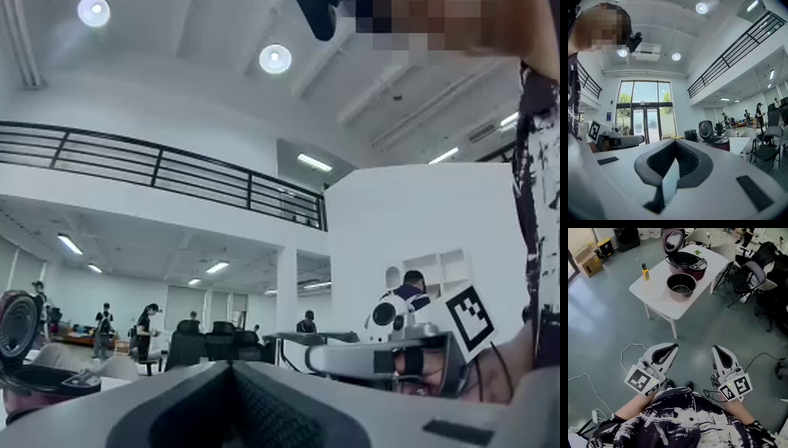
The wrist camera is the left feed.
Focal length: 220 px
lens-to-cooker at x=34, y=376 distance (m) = 0.4
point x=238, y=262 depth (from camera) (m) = 5.2
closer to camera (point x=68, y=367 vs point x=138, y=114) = point x=68, y=367
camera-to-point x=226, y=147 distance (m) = 3.9
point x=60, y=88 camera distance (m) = 2.4
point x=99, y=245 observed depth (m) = 3.8
